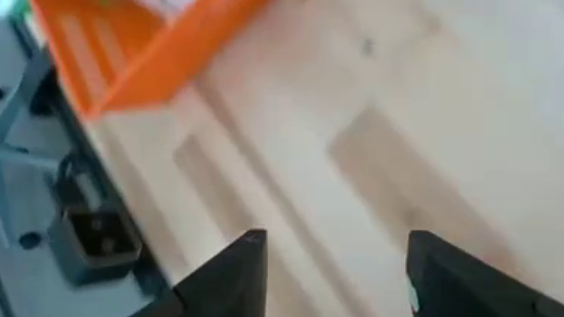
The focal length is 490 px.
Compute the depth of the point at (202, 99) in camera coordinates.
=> ~31.7 cm
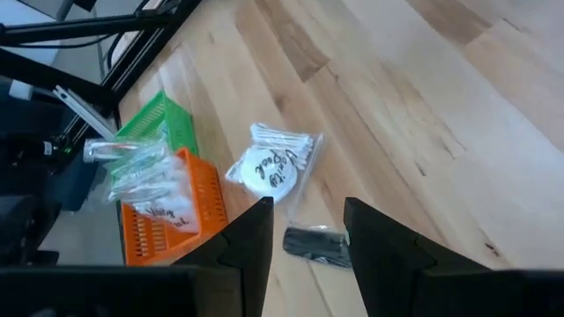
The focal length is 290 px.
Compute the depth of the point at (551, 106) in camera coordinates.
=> ~20.3 cm
